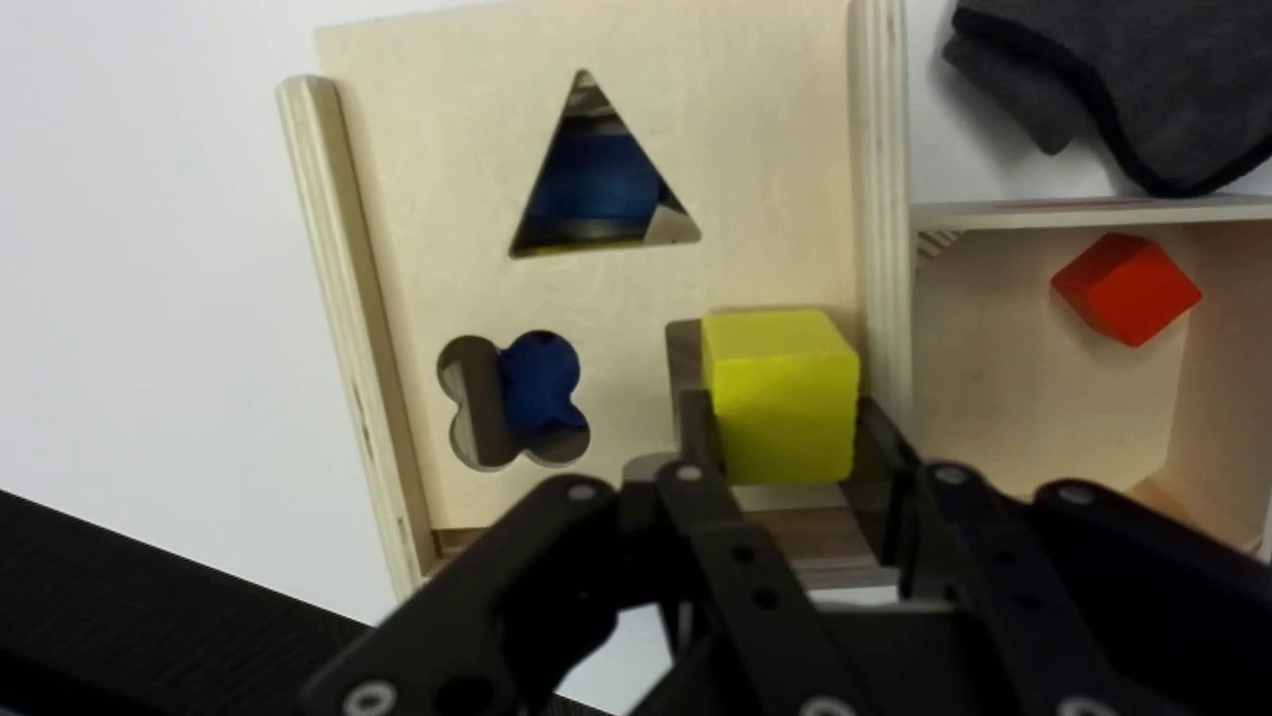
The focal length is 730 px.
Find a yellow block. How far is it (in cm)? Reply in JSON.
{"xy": [784, 417], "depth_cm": 15.7}
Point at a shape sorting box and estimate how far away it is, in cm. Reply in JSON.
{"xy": [616, 292], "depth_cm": 18.4}
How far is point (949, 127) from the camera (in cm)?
28.3
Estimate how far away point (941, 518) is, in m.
0.11
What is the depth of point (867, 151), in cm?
15.9
